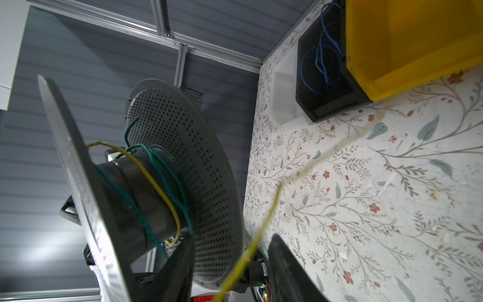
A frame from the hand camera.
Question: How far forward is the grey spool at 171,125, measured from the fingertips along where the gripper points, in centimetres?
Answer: 6.0 cm

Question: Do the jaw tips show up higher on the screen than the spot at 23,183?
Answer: no

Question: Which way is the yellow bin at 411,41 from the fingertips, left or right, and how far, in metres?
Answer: right: 0.260 m

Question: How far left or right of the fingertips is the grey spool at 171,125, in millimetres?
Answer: left: 44 mm

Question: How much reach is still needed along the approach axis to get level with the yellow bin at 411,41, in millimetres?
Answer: 216 mm

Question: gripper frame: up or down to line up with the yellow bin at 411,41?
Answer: up

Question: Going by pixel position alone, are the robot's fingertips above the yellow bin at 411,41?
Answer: no

